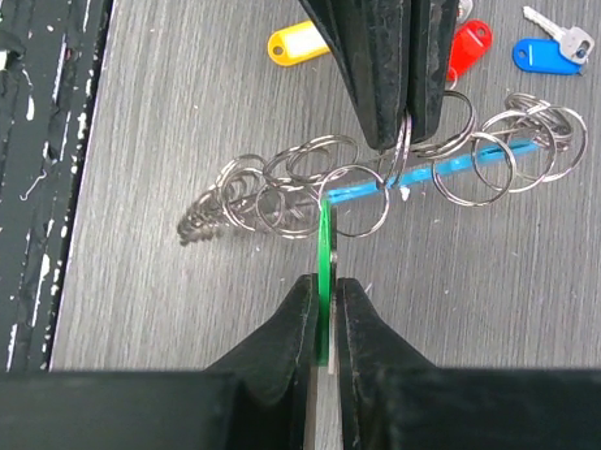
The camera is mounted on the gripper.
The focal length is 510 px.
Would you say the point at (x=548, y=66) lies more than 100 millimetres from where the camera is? Yes
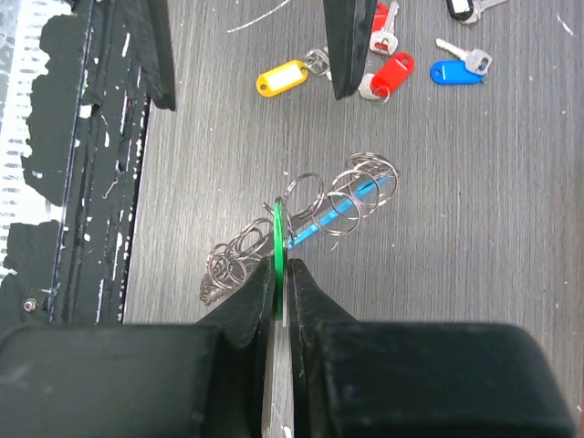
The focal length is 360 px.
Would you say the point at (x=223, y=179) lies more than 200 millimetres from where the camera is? Yes
